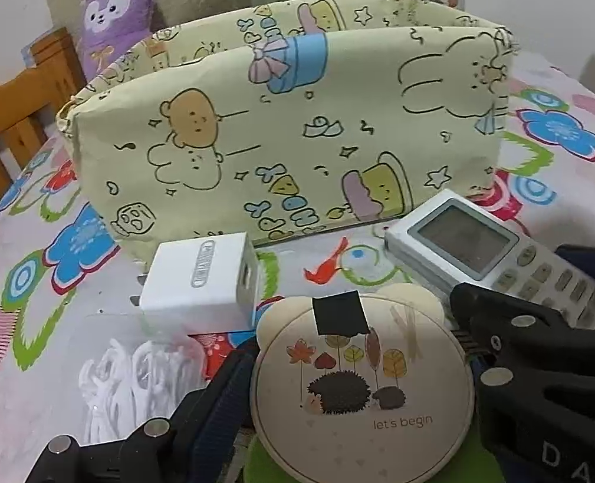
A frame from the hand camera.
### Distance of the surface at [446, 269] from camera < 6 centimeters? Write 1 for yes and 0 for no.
0

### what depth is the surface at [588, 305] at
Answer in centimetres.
10.5 centimeters

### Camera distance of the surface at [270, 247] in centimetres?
18.5 centimeters

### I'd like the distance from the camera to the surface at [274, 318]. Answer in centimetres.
12.9 centimeters

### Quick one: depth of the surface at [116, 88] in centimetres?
11.5 centimeters

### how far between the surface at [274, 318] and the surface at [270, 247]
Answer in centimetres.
6.1 centimeters

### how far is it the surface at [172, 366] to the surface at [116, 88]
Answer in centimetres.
10.6 centimeters

